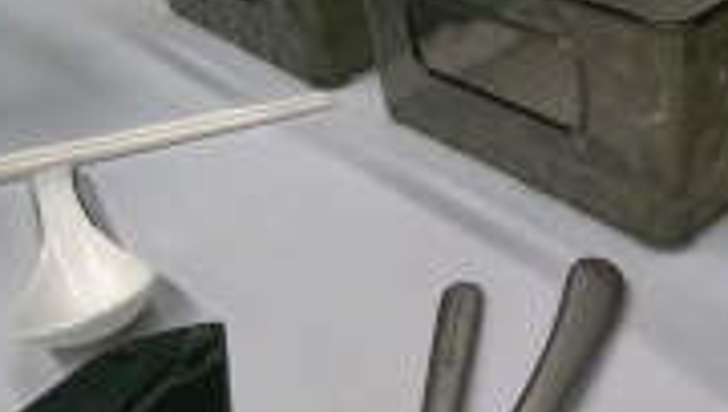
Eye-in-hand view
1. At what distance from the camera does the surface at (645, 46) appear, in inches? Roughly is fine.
The camera is 9 inches from the surface at (645, 46).
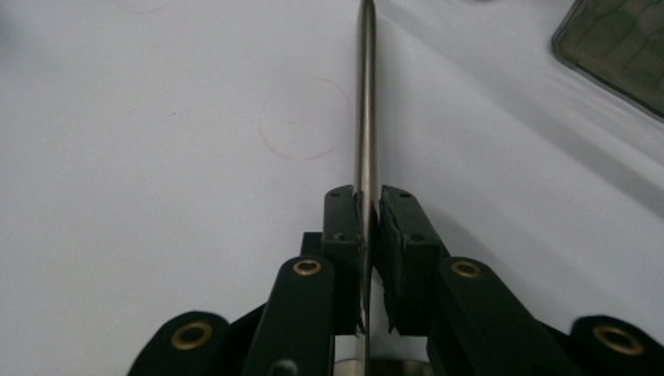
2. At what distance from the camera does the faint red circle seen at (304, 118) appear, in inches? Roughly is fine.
The camera is 6 inches from the faint red circle seen at (304, 118).
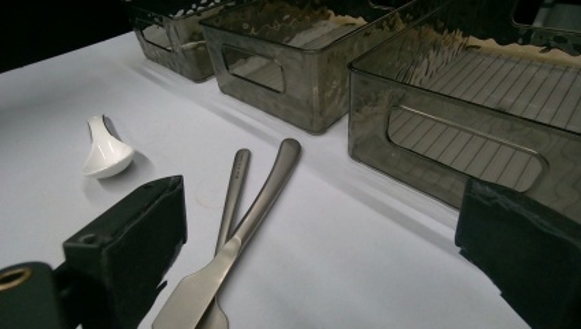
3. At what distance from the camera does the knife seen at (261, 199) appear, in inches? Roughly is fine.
The camera is 8 inches from the knife seen at (261, 199).
